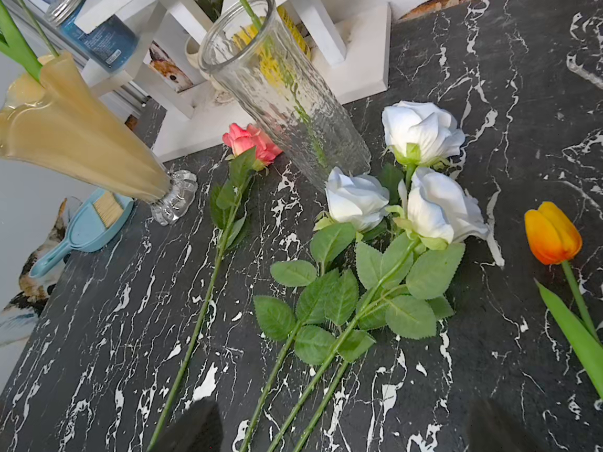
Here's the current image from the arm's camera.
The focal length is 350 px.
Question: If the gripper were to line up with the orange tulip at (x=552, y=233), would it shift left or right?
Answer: right

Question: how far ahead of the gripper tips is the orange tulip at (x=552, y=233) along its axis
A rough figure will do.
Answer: 17 cm

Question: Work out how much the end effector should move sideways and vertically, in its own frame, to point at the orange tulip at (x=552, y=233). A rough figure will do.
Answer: right 15 cm and down 4 cm

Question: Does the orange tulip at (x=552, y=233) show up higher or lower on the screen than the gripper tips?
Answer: higher

